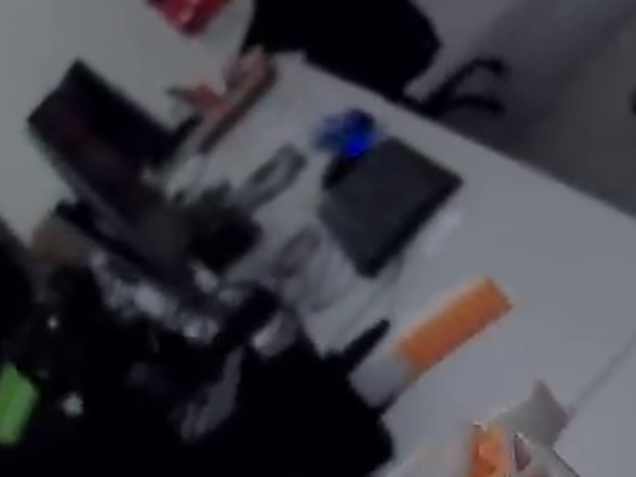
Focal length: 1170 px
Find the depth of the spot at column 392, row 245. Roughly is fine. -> 5 ft
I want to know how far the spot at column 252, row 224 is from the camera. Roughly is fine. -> 7 ft
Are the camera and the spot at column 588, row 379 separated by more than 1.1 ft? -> yes
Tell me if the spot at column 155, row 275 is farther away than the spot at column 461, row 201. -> yes
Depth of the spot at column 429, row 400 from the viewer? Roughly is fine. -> 3 ft
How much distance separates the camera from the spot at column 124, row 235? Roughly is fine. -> 6 ft
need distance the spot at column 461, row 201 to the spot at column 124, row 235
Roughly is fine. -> 2 ft
